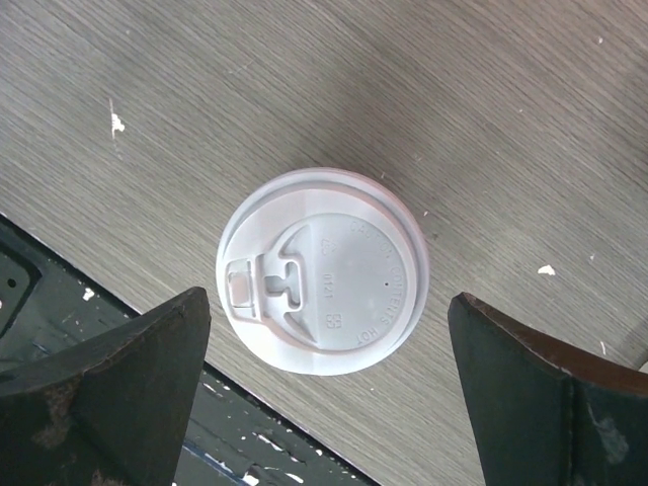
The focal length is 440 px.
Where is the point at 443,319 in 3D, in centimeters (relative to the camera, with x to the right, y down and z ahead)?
(7.8, 4.9, 28.0)

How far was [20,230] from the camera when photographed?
30.1cm

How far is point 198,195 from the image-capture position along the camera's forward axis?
0.915 ft

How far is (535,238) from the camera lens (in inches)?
10.29

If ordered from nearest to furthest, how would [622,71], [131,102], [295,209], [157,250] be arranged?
[295,209]
[622,71]
[131,102]
[157,250]

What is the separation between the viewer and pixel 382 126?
0.256m

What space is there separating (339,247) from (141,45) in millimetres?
187

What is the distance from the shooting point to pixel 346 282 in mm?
175

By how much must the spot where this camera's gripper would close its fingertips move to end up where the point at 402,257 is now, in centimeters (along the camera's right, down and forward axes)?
(2.9, -1.4, 2.0)

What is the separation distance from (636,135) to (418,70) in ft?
0.423

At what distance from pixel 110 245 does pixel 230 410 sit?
0.463ft

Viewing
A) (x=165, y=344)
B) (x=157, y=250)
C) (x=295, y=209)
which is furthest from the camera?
(x=157, y=250)

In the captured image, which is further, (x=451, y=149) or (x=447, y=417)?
(x=447, y=417)

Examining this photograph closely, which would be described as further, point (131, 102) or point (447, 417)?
point (447, 417)

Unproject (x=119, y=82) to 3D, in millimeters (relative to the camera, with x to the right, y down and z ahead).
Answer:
(-123, -97, 268)

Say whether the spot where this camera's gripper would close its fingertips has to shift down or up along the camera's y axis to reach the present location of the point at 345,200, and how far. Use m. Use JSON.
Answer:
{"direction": "up", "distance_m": 0.036}

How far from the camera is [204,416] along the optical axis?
0.316 meters

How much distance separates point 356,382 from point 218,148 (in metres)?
0.178

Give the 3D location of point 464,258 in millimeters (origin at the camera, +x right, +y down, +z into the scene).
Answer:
(87, 10, 269)

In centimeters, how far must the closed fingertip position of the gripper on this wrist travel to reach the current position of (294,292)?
3.2

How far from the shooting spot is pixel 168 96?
26.7 centimetres

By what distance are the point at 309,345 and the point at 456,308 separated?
0.067m

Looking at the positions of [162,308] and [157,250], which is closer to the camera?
[162,308]

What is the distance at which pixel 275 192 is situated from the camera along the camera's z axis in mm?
175

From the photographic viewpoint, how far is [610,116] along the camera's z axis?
0.241 m

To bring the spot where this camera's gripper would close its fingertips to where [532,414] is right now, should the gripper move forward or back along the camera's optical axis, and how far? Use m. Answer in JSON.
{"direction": "back", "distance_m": 0.062}
